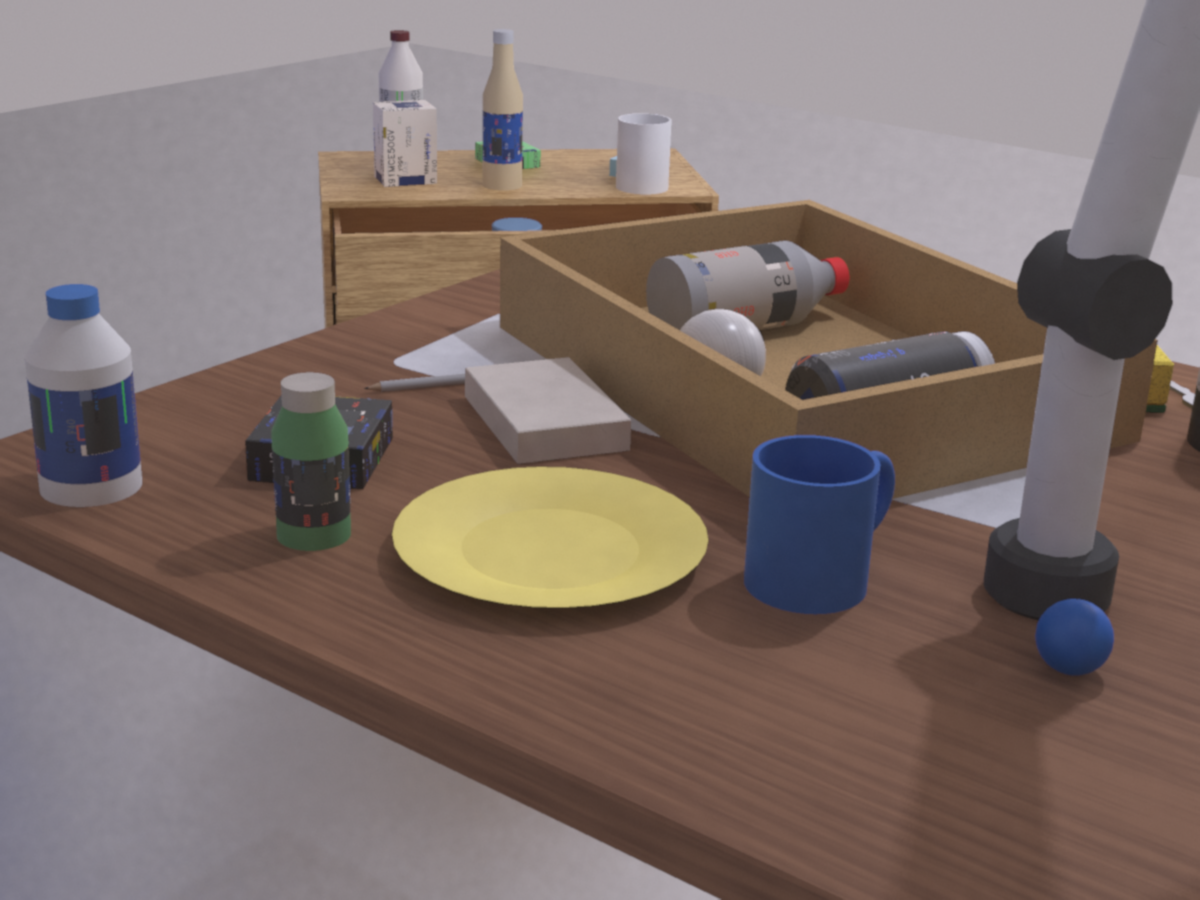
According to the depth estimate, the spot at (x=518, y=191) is 247.4cm from the camera.
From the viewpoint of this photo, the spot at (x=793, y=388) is 110.8cm away.
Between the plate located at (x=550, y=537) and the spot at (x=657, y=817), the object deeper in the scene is the plate located at (x=550, y=537).
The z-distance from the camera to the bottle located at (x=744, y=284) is 127.8cm.
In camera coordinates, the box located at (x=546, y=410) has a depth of 110.4cm.
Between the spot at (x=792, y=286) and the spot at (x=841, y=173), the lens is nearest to the spot at (x=792, y=286).
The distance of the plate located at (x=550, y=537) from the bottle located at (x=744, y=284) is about 38.1cm.
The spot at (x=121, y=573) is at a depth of 93.0cm.
